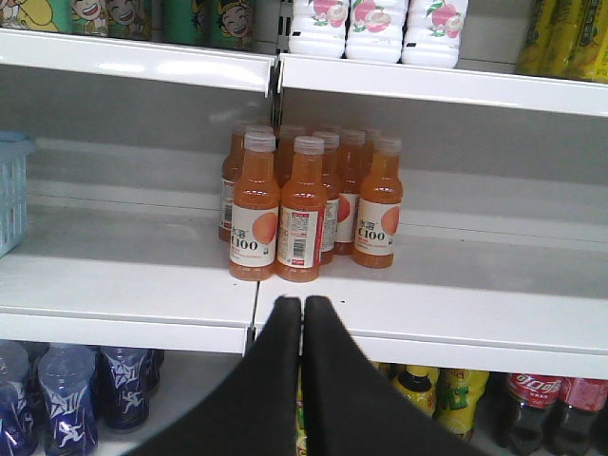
point (509,342) observed depth - 563 mm.
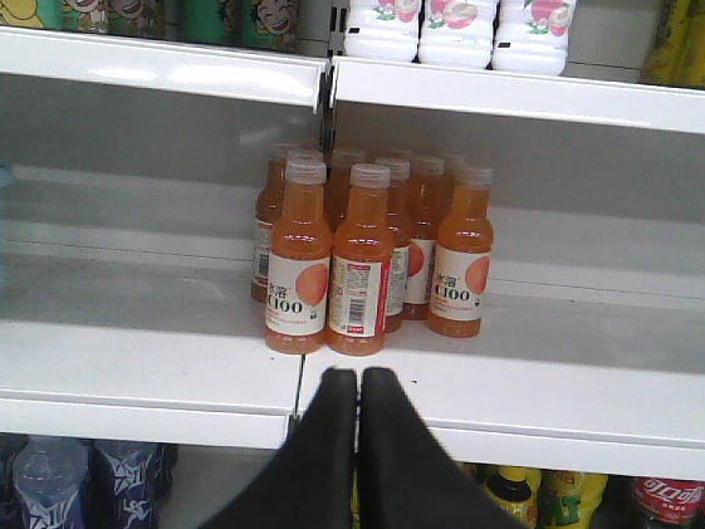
point (299,142) observed depth - 818 mm.
